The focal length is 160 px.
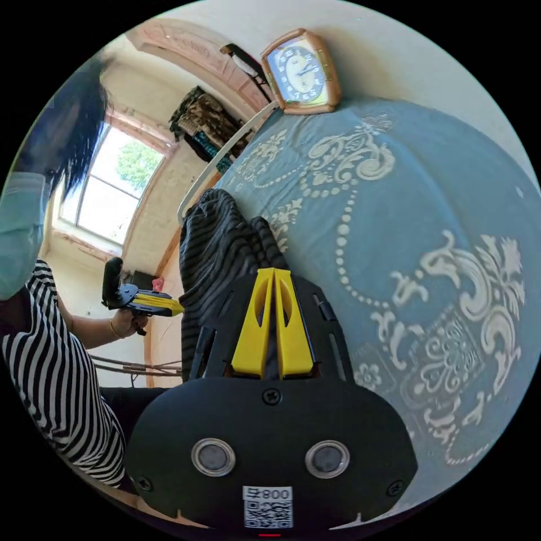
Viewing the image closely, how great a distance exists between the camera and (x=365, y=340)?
0.154 meters

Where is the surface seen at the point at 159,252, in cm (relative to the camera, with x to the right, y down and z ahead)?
(-219.1, -42.0, 258.5)

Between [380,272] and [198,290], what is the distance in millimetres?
369

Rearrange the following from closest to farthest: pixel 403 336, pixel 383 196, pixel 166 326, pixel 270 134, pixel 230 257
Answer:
pixel 403 336, pixel 383 196, pixel 230 257, pixel 270 134, pixel 166 326

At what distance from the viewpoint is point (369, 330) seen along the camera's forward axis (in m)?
0.155

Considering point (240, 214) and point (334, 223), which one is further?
point (240, 214)

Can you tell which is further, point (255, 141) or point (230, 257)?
point (255, 141)

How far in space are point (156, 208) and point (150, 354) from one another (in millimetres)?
2659

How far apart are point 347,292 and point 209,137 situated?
182.2 cm

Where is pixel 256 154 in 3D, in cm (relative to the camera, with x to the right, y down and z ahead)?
(-5.9, -45.0, 49.3)

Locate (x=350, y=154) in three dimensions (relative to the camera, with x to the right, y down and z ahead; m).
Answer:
(0.153, -0.234, 0.234)

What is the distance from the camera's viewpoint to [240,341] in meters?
0.068

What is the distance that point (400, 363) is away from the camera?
119mm

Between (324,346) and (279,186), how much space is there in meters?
0.363

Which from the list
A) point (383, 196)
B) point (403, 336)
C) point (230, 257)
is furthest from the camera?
point (230, 257)

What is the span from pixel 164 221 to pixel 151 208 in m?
0.327

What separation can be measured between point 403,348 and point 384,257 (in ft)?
0.356

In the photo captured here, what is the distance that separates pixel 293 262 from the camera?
0.252m

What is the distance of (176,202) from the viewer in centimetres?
212.5

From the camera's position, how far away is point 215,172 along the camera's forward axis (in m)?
2.088

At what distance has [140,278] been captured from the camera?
8.325 feet

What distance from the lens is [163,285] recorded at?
99.81 inches

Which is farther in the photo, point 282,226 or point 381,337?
point 282,226
